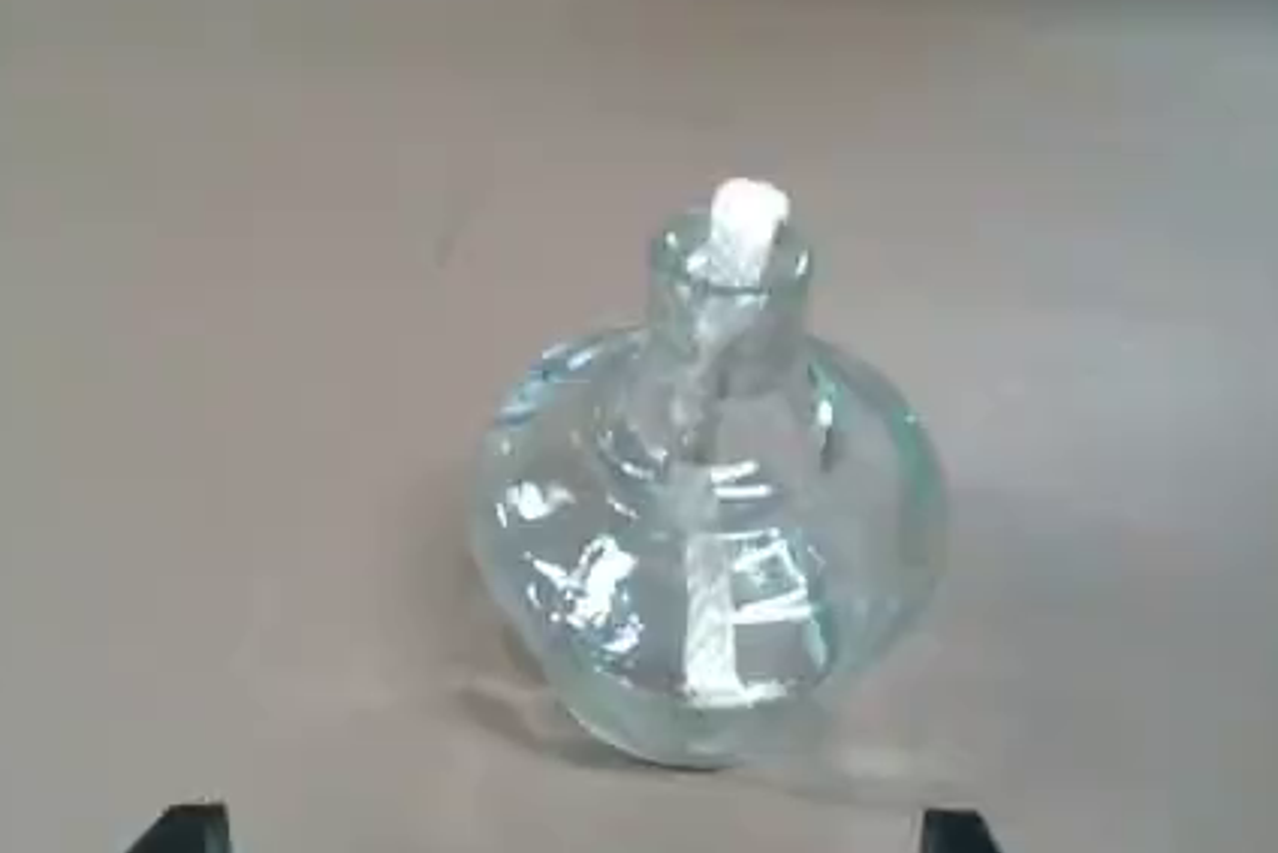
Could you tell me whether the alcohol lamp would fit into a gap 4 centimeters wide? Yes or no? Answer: no
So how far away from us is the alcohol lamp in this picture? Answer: 19 centimeters
